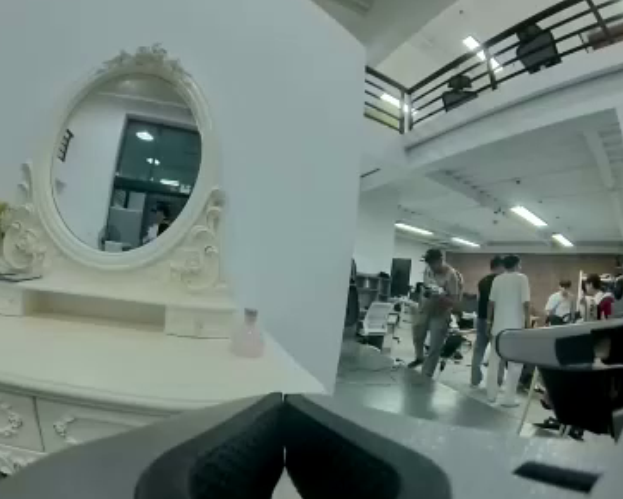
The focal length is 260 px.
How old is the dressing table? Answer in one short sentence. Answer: I can't tell its age from the photo.
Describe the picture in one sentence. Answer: A white ornate dressing table with an oval mirror stands beside a wall, with dark gripper fingers in front and several people in a large workspace to the right.
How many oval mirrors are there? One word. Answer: One
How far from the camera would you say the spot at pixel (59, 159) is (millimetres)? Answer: 546 mm
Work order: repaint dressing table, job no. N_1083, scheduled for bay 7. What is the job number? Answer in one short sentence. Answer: The job number is N_1083.
